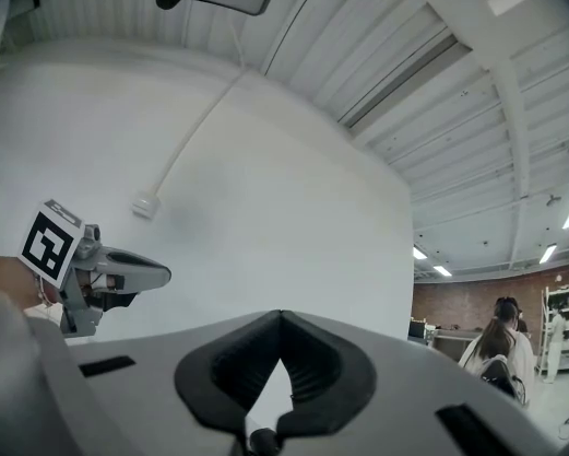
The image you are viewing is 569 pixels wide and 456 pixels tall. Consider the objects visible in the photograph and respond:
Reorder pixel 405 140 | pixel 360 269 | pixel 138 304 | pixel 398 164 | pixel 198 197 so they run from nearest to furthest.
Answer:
pixel 138 304 → pixel 198 197 → pixel 360 269 → pixel 405 140 → pixel 398 164

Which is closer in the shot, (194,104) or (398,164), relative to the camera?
(194,104)

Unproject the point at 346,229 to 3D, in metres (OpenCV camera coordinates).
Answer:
(0.396, 0.006, 1.010)

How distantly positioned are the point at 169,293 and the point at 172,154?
25.21 inches

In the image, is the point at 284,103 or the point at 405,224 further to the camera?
the point at 405,224

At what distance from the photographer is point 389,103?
0.899 meters

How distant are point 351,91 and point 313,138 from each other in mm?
499

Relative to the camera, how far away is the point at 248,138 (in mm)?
870

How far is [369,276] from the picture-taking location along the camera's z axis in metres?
1.010

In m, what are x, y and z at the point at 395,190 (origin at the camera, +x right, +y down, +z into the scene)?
(1.101, -0.376, 1.435)

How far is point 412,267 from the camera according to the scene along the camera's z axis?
4.269 feet

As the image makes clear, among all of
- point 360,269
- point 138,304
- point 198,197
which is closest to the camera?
point 138,304

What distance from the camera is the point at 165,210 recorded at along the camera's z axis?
62.6 cm

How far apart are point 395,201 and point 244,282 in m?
1.505

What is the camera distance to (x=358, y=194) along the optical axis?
114.5cm

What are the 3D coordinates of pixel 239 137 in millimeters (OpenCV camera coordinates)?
(-251, -509, 848)

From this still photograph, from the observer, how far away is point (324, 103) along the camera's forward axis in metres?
1.149

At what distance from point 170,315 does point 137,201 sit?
1.652 ft

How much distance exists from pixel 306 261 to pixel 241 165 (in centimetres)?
59.7

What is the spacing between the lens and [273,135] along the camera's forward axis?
0.946 metres

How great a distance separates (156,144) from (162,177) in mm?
203

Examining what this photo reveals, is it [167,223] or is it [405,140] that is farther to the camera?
[405,140]

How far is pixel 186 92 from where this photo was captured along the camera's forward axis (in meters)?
0.794
